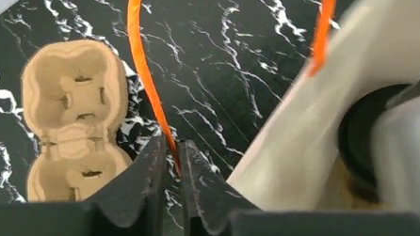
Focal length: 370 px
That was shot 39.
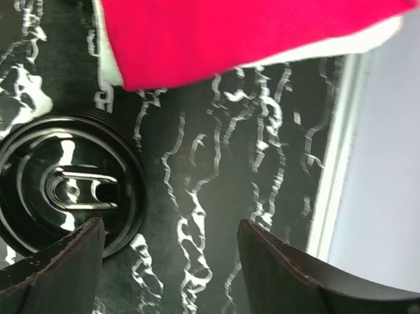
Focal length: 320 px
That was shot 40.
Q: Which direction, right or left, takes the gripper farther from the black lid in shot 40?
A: right
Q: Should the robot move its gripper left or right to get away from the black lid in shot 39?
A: left
